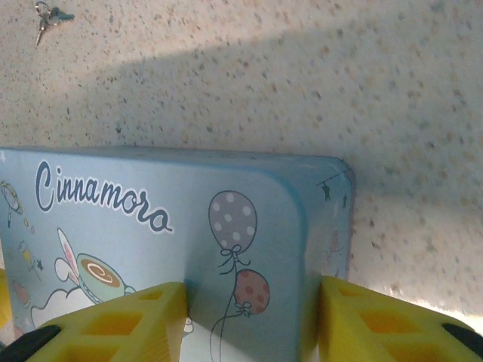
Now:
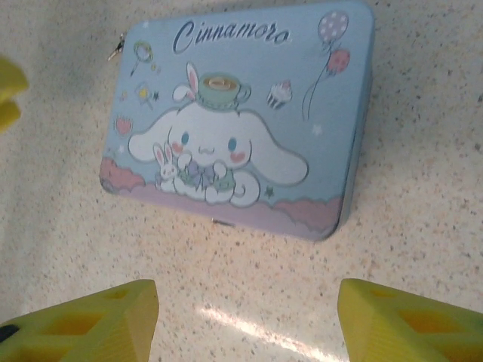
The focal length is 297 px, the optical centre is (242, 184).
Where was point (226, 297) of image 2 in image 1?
hidden
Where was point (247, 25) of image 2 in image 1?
moved
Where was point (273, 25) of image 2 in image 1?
moved
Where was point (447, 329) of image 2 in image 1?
on the gripper
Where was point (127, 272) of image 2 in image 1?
hidden
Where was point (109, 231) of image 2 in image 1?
hidden
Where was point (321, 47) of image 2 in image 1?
moved
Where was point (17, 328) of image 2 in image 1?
on the gripper
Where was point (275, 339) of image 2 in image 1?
out of view
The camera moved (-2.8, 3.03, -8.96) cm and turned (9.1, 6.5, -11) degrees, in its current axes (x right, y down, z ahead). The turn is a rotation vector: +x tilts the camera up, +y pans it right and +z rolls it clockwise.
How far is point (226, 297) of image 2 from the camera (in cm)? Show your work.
Match in image 1: hidden, so can't triangulate
Depth ≈ 25.1 cm
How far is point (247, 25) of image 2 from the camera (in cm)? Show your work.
Match in image 1: it moved, so can't triangulate
Depth ≈ 17.6 cm
